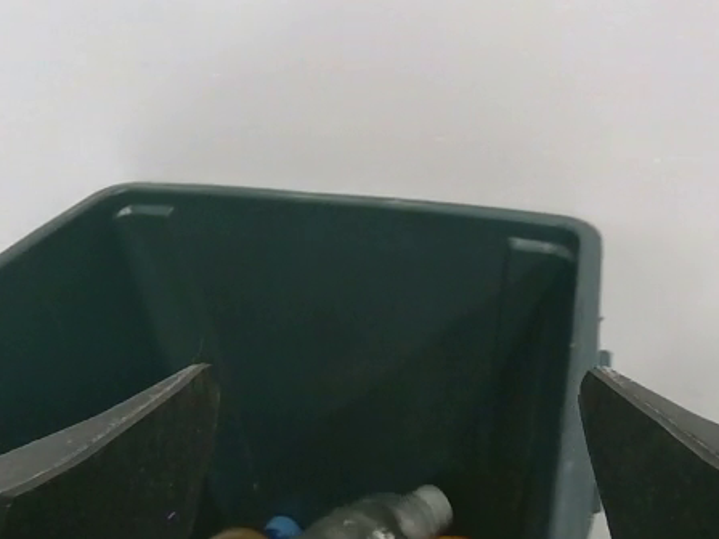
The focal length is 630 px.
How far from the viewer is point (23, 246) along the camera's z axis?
36.7 centimetres

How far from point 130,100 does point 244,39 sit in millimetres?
96

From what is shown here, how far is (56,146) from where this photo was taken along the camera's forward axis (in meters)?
0.451

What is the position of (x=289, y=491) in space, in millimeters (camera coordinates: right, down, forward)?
(-59, 189, 526)

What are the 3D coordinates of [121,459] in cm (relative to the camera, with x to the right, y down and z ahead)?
(-3.8, 3.0, 10.1)

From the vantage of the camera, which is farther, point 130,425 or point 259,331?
point 259,331

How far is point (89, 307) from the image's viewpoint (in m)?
0.408

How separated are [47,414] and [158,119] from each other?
0.193m

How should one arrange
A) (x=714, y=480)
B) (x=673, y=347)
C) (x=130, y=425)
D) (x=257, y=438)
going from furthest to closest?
1. (x=257, y=438)
2. (x=673, y=347)
3. (x=130, y=425)
4. (x=714, y=480)

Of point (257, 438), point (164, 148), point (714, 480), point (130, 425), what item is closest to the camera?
point (714, 480)

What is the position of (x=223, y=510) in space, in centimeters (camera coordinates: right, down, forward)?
(-11.6, 20.7, 53.2)

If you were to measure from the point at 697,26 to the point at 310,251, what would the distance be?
242 mm

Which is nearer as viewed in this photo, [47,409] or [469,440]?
[47,409]

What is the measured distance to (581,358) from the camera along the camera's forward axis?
0.801 ft

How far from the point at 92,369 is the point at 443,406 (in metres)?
0.233

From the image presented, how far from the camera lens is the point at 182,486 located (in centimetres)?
12.6

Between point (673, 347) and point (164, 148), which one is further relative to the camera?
point (164, 148)

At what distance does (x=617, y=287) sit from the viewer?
1.187 feet

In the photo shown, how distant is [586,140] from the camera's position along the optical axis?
12.87 inches

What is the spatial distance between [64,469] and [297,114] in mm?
313

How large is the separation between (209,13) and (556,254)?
9.21 inches

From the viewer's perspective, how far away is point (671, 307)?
0.356 meters

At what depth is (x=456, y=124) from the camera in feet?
1.136
